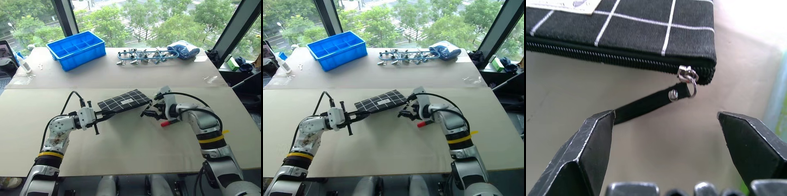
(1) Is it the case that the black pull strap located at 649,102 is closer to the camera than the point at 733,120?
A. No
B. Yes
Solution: A
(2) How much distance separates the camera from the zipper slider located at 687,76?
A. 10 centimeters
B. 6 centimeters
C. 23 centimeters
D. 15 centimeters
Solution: A
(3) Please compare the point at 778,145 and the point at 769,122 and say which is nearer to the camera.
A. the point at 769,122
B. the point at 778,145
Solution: B
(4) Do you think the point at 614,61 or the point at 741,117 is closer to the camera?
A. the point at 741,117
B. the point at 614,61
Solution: A
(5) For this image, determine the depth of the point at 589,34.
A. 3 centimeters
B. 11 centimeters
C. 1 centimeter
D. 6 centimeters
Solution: B
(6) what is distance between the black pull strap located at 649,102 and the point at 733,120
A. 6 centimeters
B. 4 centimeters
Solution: A
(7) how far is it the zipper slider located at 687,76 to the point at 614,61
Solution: 5 centimeters
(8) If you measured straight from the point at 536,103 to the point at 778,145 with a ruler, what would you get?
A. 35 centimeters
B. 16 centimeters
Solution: B
